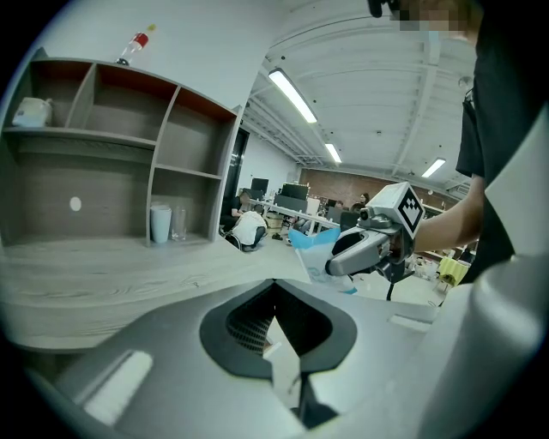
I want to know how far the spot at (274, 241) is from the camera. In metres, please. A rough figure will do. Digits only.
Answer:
2.8
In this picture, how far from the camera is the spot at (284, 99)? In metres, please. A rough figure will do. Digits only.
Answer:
2.1
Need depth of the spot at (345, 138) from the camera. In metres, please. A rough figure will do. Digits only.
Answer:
2.8
